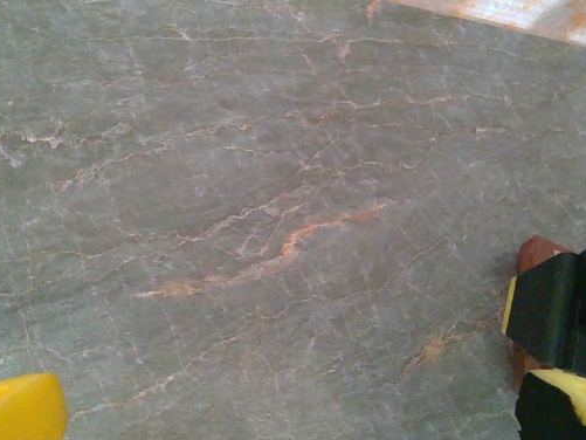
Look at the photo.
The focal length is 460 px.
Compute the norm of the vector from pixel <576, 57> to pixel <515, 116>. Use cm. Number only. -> 15.6
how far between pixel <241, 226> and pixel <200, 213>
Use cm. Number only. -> 2.7
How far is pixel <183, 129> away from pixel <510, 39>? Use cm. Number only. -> 37.6
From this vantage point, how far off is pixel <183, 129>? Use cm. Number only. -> 32.0
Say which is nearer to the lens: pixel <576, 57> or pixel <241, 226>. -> pixel <241, 226>
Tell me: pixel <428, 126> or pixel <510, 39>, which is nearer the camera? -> pixel <428, 126>
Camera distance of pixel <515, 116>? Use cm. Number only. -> 43.3
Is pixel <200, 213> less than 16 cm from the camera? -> Nope
